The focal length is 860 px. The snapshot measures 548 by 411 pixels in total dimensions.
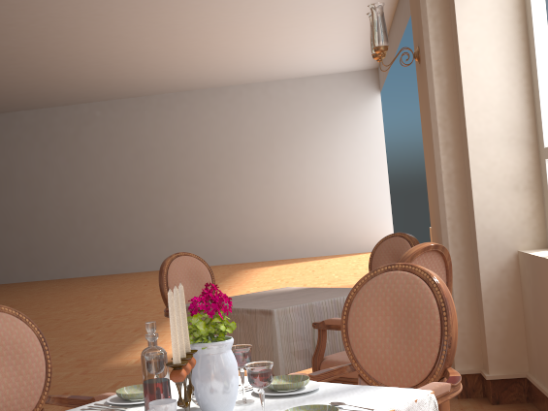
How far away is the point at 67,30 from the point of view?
1228 centimetres

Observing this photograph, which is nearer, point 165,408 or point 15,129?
point 165,408

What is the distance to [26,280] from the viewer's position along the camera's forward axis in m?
19.7

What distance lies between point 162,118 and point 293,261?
4.47 metres

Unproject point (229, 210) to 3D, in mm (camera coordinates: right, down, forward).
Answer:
(-1011, 121, 19395)

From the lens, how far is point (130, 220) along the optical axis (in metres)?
19.6

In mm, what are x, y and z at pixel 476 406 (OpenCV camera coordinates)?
(1062, 1060, 4610)

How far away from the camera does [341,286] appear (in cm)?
1186

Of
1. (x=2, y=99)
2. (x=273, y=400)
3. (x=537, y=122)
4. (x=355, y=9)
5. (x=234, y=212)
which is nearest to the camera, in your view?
(x=273, y=400)

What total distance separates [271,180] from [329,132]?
167cm

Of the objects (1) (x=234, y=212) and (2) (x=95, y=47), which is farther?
(1) (x=234, y=212)

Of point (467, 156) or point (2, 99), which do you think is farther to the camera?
point (2, 99)

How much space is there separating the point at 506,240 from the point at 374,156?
577 inches

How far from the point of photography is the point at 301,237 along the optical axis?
63.3 feet

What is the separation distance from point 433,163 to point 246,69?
1278 cm

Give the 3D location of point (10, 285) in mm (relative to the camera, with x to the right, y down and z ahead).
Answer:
(-5951, 1805, 18976)

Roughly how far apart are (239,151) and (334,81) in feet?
8.52

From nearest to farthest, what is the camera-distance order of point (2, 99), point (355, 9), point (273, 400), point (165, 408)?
1. point (165, 408)
2. point (273, 400)
3. point (355, 9)
4. point (2, 99)

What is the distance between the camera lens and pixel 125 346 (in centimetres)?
788

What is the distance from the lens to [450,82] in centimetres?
481

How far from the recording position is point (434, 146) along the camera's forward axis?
4845mm

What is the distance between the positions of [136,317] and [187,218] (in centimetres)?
931

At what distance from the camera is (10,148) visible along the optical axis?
19.8m
